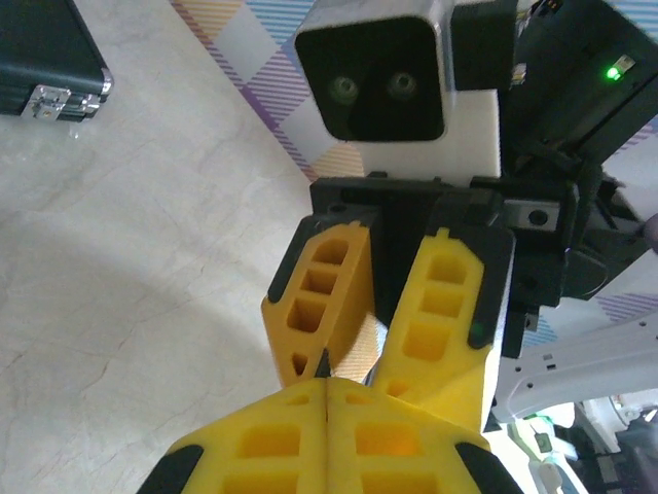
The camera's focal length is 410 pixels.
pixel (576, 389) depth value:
37 cm.
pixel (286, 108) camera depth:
69 cm.
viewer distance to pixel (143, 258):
37 cm.
